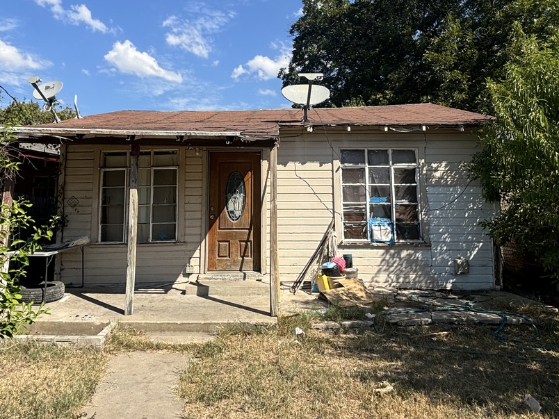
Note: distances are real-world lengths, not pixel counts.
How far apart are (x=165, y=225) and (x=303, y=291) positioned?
2.83m

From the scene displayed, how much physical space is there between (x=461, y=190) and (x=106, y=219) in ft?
21.7

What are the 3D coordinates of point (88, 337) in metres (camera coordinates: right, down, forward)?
(-2.28, 1.49, 4.98)

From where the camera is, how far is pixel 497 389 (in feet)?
13.0

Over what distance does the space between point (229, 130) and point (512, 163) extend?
155 inches

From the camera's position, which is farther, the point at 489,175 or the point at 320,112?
the point at 320,112

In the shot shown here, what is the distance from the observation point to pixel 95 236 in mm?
7443

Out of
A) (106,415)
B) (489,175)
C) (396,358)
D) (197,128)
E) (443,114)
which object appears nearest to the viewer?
(106,415)

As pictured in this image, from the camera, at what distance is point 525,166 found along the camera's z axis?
512 cm

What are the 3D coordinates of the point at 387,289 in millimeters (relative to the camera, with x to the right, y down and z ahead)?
(1953, 1398, 7621)

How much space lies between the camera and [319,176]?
25.2 ft

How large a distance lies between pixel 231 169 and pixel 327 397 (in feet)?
16.0

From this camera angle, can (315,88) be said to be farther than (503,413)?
Yes

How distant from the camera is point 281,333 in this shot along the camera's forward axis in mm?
5372

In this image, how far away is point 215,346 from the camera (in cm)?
492

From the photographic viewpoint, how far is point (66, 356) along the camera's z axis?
4.56 m

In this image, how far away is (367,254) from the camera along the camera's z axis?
771 cm

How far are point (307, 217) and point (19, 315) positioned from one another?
545cm

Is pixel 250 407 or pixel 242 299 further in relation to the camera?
pixel 242 299

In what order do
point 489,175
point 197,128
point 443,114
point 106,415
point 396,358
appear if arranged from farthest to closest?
point 443,114 → point 489,175 → point 197,128 → point 396,358 → point 106,415

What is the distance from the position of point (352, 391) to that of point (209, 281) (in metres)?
4.13

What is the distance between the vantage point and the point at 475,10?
16.3 meters

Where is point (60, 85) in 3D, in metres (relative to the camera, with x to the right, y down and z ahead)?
(-4.68, -2.67, 8.26)
